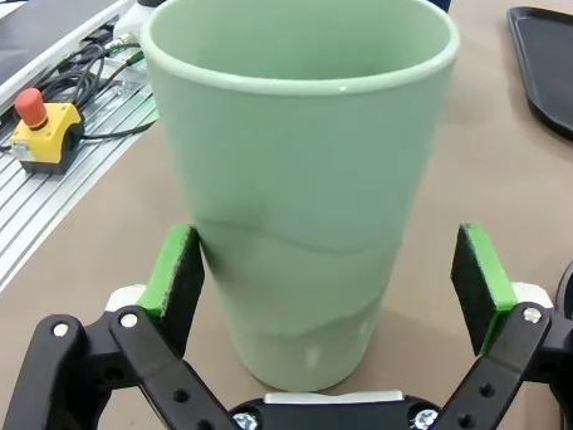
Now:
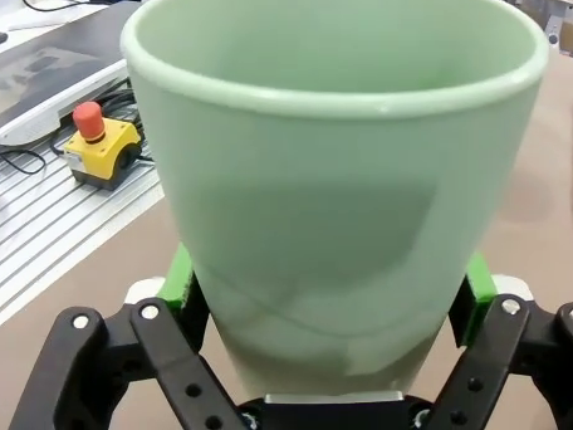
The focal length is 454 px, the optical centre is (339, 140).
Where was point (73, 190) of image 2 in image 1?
[25, 182]
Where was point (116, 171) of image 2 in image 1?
[64, 153]
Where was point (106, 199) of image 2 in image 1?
[59, 183]
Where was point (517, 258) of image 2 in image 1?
[469, 155]
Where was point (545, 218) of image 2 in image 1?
[489, 119]
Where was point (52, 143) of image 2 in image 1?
out of view
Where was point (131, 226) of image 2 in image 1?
[97, 187]
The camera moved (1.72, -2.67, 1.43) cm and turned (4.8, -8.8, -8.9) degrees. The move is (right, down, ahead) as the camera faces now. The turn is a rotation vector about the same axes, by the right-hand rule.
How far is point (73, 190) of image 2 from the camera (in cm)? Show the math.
In image 1: (25, 182)
Lens distortion: too large to triangulate
Depth by eye ≈ 53.3 cm
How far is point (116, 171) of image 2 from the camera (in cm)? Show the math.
In image 1: (64, 153)
Lens distortion: too large to triangulate
Depth by eye ≈ 54.0 cm
